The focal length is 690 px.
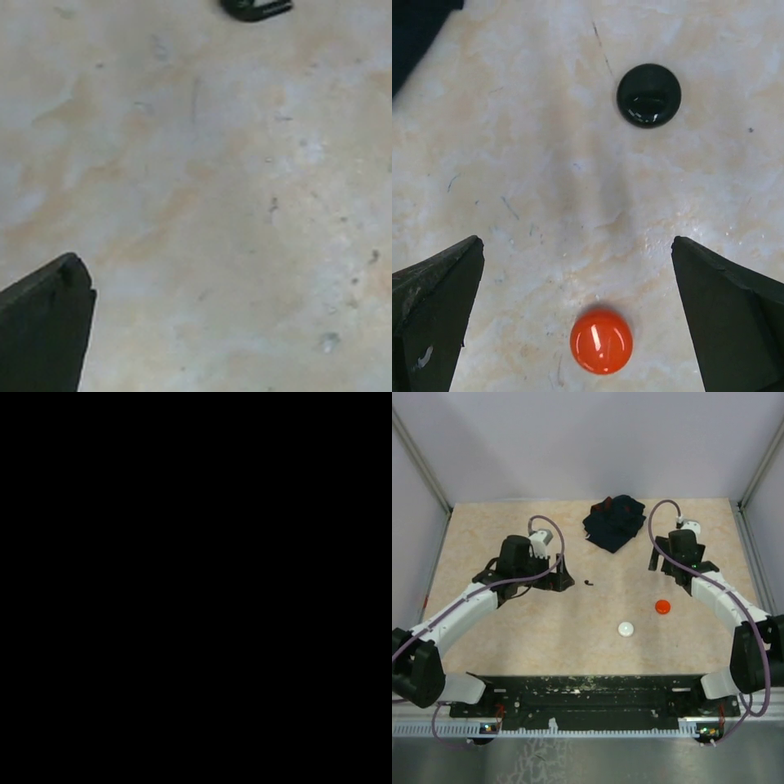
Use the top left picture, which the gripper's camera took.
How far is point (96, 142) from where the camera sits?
28.1cm

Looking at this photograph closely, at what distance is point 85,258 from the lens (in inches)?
11.02

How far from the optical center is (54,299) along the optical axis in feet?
0.422

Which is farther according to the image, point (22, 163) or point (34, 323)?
point (22, 163)

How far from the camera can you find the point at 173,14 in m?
0.287

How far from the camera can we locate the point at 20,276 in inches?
10.81

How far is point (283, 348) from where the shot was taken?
0.298 metres

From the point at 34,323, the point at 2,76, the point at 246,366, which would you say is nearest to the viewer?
the point at 34,323

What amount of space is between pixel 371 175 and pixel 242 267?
0.073 meters

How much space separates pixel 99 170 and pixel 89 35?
0.053m

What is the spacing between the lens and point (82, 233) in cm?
28.0

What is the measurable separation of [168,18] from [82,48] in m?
0.037

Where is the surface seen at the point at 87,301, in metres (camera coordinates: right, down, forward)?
(-0.022, 0.022, 0.149)

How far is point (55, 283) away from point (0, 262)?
0.149 metres

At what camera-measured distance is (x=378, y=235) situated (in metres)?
0.308

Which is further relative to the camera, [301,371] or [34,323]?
[301,371]

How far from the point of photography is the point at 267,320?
0.296 metres

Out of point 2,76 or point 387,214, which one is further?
point 387,214

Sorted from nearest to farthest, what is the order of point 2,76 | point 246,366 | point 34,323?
point 34,323, point 2,76, point 246,366

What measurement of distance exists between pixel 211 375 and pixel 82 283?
159 millimetres

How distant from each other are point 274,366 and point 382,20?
0.163 meters

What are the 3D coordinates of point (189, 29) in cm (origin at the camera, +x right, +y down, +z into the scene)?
(-0.2, -6.9, 28.8)

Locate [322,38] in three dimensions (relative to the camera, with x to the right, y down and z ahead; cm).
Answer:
(5.6, -7.0, 30.1)
